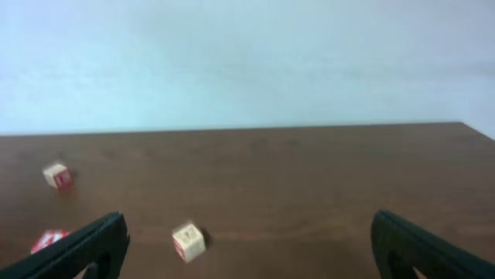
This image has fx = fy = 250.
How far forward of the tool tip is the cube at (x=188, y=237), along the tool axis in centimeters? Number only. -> 17.0
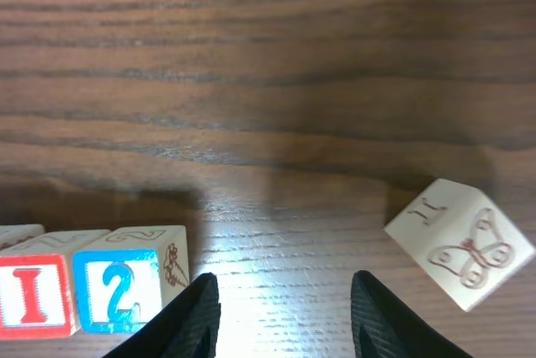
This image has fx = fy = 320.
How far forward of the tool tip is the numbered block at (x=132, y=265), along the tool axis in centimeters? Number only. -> 1.2
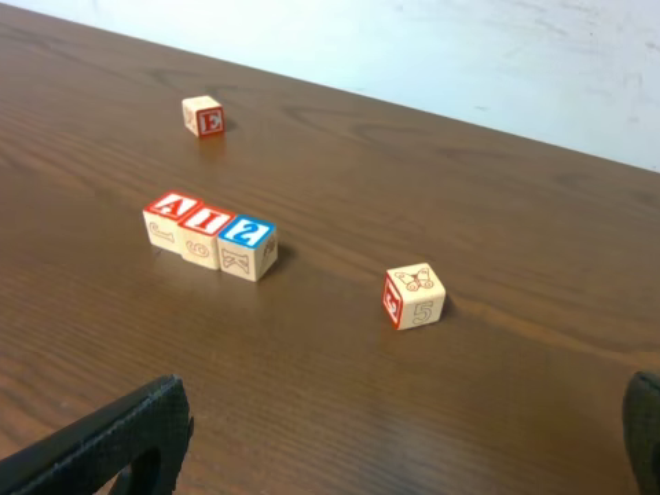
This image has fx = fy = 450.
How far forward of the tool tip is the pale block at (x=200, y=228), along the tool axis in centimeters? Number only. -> 20.1
